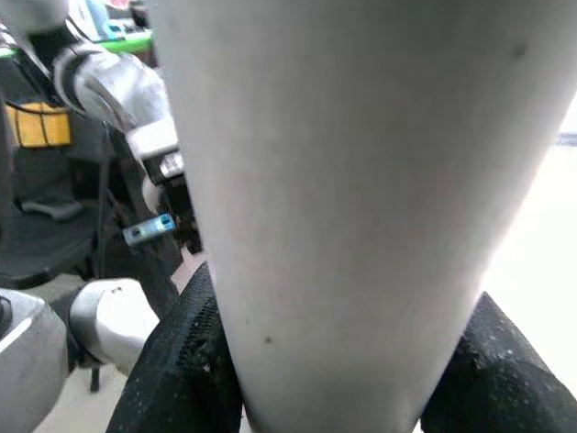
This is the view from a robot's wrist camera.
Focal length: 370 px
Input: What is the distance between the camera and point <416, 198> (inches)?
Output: 1.7 in
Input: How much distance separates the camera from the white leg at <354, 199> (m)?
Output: 0.044 m
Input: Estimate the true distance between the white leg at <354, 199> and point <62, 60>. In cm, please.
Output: 35.8 cm
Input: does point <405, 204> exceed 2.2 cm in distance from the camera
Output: yes
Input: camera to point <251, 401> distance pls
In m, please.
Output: 0.066 m
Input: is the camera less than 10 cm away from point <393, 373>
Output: yes
